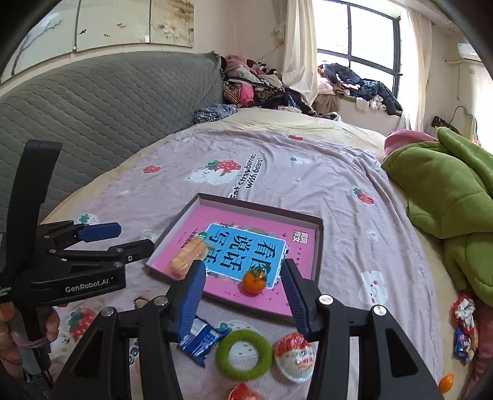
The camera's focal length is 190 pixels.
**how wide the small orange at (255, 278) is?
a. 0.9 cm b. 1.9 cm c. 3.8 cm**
c

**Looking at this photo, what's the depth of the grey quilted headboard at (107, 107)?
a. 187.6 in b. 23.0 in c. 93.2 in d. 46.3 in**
b

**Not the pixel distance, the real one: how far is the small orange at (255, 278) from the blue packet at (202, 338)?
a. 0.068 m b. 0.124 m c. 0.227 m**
b

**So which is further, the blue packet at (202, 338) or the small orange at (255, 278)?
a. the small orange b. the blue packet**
a

